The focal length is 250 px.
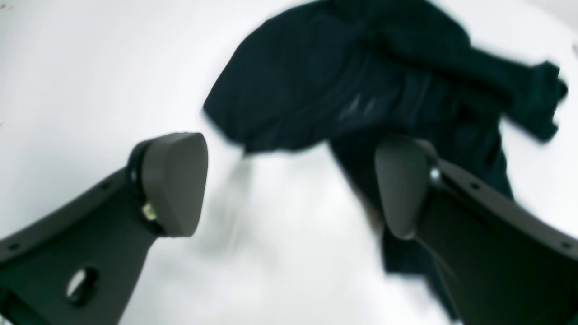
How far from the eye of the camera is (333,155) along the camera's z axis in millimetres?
293

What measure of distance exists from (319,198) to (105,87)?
0.905 ft

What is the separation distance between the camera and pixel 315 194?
0.902 ft

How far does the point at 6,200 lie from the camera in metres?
0.24

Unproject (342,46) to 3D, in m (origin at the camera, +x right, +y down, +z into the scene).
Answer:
(0.069, -0.152, 0.322)

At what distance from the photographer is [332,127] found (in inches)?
11.51

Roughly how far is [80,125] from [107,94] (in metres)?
0.04

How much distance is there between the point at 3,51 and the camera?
0.28 metres

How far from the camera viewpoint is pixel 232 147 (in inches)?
11.15

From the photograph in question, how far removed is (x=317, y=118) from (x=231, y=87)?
108mm

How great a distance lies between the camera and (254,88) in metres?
0.29

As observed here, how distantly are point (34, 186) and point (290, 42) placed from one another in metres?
0.32

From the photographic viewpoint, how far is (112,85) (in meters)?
0.28

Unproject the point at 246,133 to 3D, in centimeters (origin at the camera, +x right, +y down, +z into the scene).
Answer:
(-4.9, -3.3, 28.2)

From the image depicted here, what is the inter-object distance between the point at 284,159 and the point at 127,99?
19.2cm

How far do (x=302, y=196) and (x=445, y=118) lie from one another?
208 mm

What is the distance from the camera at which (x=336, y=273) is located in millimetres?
250

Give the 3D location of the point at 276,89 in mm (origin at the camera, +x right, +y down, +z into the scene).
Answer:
(-16, -88, 296)
